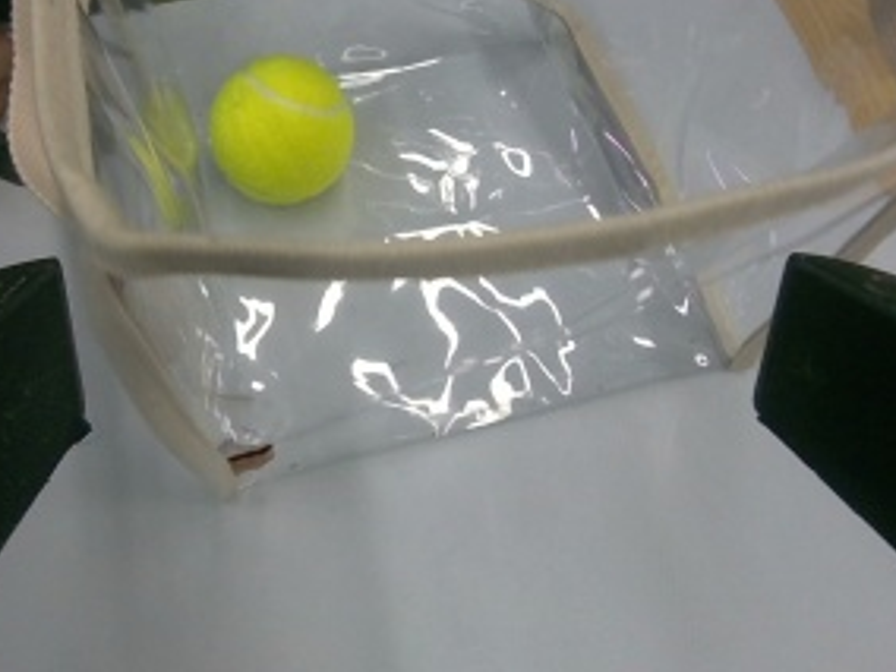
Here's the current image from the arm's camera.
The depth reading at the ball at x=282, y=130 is 30.6 cm.
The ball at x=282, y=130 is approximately 6.7 cm in width.
